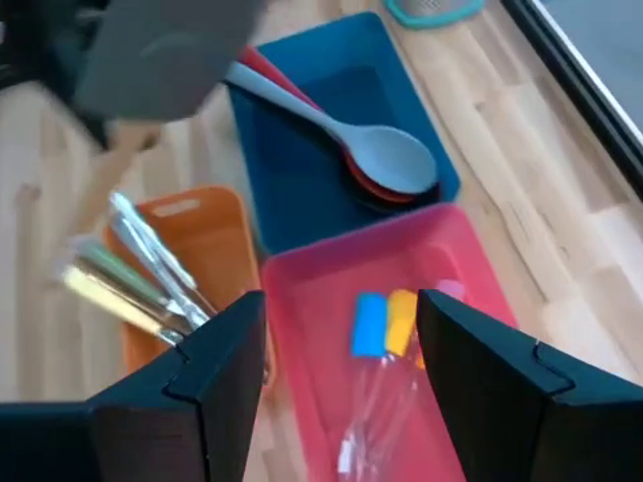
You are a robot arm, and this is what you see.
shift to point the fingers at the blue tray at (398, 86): right 8.9 centimetres / up 4.2 centimetres
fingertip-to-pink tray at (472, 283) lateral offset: right 13.9 centimetres
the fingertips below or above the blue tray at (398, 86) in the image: below
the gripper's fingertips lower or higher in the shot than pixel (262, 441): higher
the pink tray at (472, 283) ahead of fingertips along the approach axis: 26.3 centimetres
